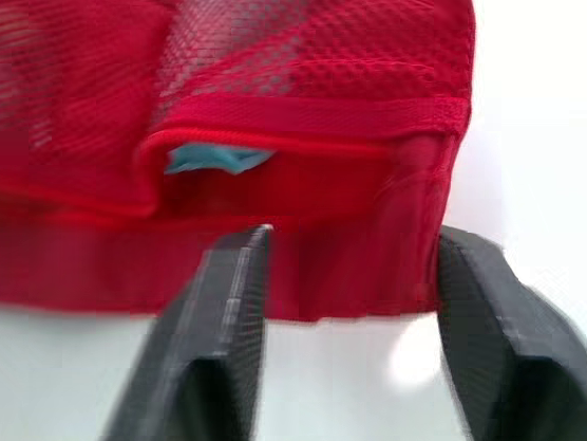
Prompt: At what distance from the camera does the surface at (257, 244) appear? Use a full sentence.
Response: Along the camera's viewing axis, the surface at (257, 244) is 0.080 meters out.

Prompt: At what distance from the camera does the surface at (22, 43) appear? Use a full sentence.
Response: Along the camera's viewing axis, the surface at (22, 43) is 0.151 meters out.

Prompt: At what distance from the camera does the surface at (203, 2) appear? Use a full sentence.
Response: Along the camera's viewing axis, the surface at (203, 2) is 0.145 meters out.

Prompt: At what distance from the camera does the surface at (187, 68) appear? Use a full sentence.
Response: Along the camera's viewing axis, the surface at (187, 68) is 0.135 meters out.

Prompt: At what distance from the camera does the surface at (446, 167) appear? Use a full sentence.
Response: Along the camera's viewing axis, the surface at (446, 167) is 0.090 meters out.

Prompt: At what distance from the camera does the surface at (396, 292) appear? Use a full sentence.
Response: Along the camera's viewing axis, the surface at (396, 292) is 0.085 meters out.

